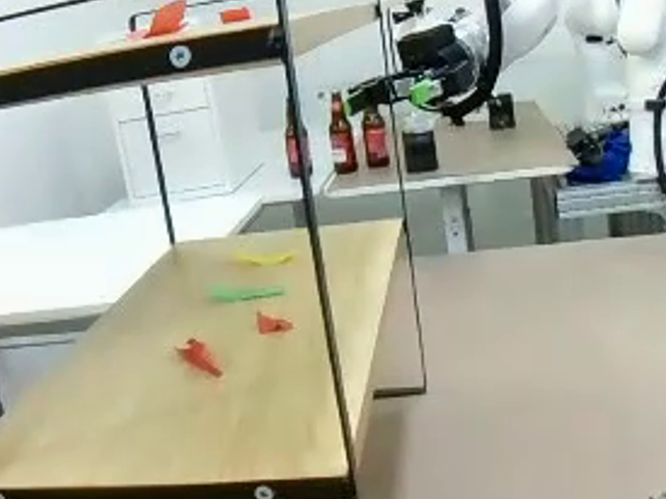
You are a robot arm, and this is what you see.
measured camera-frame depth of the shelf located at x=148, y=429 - 41 cm
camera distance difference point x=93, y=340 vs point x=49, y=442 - 13 cm
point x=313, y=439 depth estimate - 38 cm
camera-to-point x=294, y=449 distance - 38 cm
